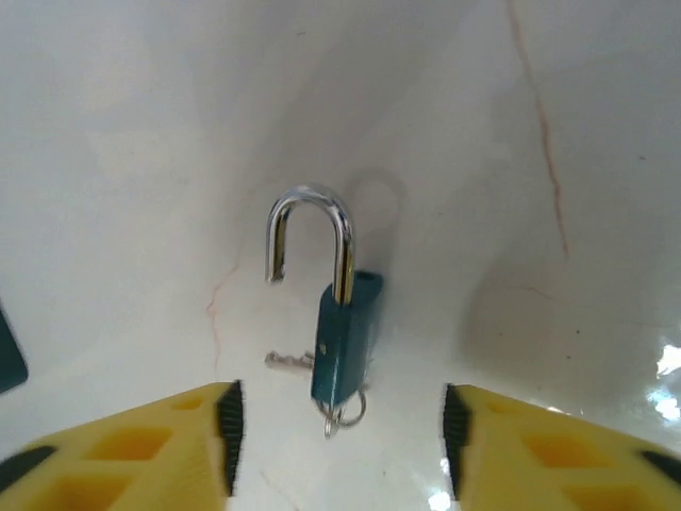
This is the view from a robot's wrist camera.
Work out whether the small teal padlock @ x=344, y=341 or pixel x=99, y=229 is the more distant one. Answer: Between the small teal padlock @ x=344, y=341 and pixel x=99, y=229, the more distant from the lens is pixel x=99, y=229.
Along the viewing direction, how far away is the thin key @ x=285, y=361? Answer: The thin key @ x=285, y=361 appears at a camera distance of 13 centimetres.
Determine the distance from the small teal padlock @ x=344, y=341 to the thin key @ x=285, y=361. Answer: A straight line from the small teal padlock @ x=344, y=341 to the thin key @ x=285, y=361 would be 4 centimetres long.
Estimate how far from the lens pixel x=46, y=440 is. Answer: From where the picture was taken, pixel x=46, y=440 is about 7 centimetres away.
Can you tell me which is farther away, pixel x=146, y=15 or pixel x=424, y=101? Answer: Of pixel x=146, y=15 and pixel x=424, y=101, the camera is farther from pixel x=146, y=15.
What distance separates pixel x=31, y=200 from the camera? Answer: Pixel x=31, y=200 sits 16 centimetres from the camera.
